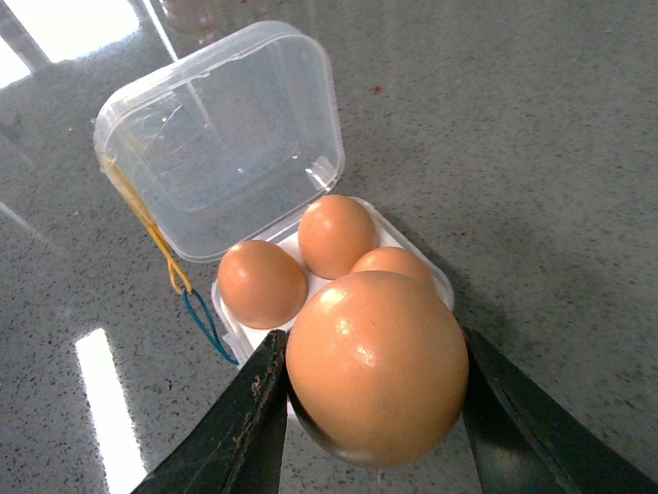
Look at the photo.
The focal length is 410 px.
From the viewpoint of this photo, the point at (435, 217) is 260 mm away.
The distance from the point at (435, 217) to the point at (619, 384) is 130 mm.
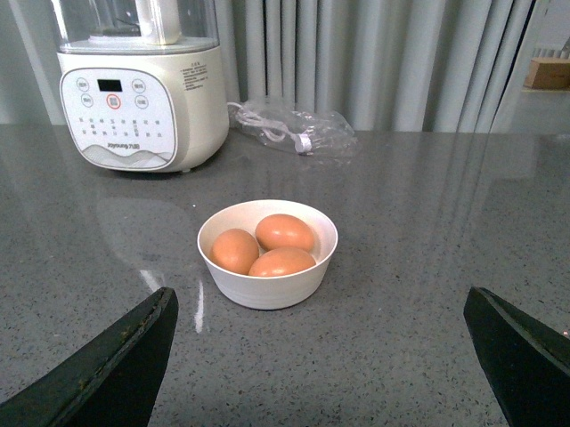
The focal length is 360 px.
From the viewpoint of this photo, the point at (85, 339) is 262 mm away.
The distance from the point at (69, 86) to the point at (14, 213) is 169 mm.
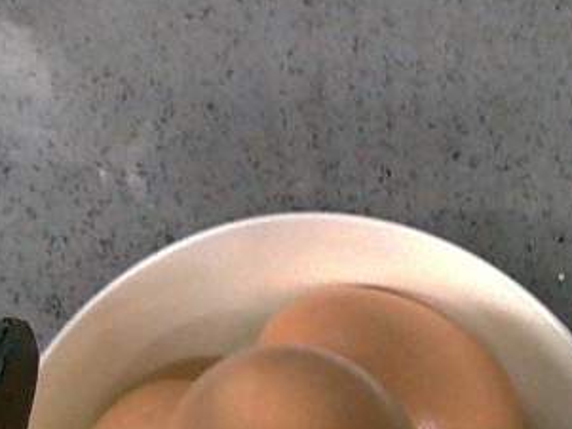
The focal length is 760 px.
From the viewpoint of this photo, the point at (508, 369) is 145 mm away.
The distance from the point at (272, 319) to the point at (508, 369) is 47 mm.
